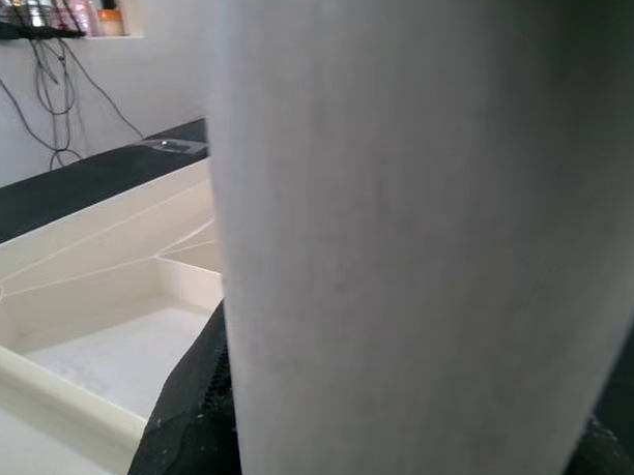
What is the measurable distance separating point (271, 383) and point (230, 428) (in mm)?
11

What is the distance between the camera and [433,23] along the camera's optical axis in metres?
0.041

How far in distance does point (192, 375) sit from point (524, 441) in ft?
0.168

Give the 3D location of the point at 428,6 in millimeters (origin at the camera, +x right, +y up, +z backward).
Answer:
(11, 22, -40)

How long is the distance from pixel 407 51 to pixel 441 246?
0.071ft

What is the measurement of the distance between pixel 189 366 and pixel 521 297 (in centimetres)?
5.1

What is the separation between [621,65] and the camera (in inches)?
1.66

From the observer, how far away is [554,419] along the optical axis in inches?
2.43

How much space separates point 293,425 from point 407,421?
0.054 feet

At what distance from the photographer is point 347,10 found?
0.136 feet

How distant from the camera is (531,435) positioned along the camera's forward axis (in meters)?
0.061

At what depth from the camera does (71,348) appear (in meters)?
0.262

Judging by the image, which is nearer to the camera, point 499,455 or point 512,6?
point 512,6

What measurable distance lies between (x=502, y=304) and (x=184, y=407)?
4.8 cm

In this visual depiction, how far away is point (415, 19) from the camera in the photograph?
0.134 feet

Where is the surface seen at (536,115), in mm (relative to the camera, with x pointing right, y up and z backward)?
(23, 13, -44)

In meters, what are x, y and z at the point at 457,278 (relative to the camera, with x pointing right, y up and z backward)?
(0.017, -0.005, -0.050)

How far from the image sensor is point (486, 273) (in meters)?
0.050

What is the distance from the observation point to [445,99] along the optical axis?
4.3cm
